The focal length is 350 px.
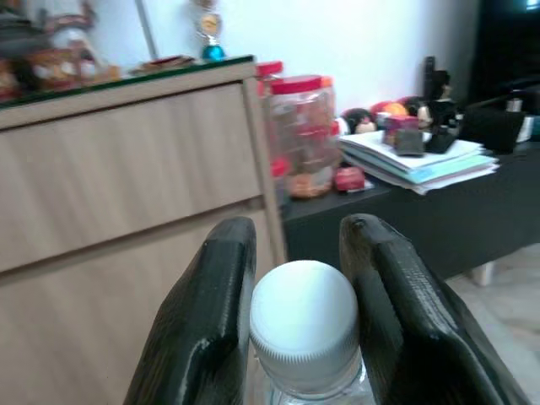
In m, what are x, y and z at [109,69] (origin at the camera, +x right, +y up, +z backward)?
(-0.295, 0.245, -0.626)

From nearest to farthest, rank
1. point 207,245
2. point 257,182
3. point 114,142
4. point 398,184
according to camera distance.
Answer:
point 207,245 < point 114,142 < point 257,182 < point 398,184

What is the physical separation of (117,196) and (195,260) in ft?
1.26

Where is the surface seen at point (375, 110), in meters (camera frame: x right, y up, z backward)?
(0.343, 0.300, -1.102)

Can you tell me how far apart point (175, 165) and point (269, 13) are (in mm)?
702

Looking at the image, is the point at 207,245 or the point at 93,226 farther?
the point at 93,226

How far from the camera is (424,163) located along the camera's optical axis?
30.87 inches

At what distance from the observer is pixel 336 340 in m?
0.07

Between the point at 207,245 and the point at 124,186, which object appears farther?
the point at 124,186

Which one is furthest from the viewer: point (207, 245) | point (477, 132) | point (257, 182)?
point (477, 132)

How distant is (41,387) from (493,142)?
3.588 ft

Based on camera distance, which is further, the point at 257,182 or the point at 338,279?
the point at 257,182

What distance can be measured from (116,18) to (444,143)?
2.806 feet

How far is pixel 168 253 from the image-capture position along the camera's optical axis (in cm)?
47.1

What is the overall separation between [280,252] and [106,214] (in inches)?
10.00

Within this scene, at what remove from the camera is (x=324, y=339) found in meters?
0.07

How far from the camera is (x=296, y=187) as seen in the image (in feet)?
2.70

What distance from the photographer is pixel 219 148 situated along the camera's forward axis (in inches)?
17.36

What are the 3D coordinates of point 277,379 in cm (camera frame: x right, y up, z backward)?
(0.2, -4.1, -7.9)

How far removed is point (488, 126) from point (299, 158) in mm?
536

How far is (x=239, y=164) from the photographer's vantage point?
1.502 ft

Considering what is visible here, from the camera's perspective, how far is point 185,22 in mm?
882

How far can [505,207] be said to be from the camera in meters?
0.92
